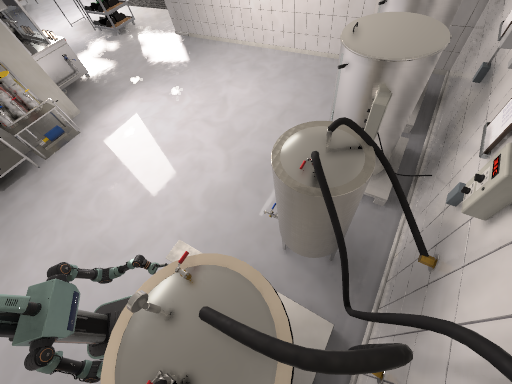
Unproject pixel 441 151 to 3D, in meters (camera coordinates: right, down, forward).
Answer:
(1.623, -0.354, 2.088)

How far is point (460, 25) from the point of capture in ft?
10.180

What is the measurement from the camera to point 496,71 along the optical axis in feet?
5.118

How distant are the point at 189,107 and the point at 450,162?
3622 millimetres

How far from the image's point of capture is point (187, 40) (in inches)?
214.69

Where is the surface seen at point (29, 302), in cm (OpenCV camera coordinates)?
(-124.6, 60.8, 131.3)

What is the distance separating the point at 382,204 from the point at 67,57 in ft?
19.632

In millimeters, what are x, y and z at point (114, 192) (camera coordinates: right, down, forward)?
(-1890, 7, 3187)

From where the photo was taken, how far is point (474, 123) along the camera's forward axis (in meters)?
1.561

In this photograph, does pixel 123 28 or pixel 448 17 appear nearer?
pixel 448 17

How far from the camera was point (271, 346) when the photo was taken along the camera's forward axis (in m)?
0.515

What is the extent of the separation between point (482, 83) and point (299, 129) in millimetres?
1459

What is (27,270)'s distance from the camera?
2709 millimetres

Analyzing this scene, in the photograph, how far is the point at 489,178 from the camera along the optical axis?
0.864 meters

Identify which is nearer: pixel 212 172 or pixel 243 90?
pixel 212 172

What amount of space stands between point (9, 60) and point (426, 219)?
5409mm

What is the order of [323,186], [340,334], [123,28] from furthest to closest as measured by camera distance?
1. [123,28]
2. [340,334]
3. [323,186]

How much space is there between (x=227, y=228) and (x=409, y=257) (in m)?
1.712

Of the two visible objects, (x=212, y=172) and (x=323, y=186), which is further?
(x=212, y=172)

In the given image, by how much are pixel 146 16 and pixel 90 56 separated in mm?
2121

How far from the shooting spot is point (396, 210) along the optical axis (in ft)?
8.261

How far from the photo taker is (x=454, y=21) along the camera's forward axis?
310.3 centimetres

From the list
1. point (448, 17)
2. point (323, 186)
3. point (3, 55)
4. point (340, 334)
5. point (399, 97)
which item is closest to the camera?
point (323, 186)
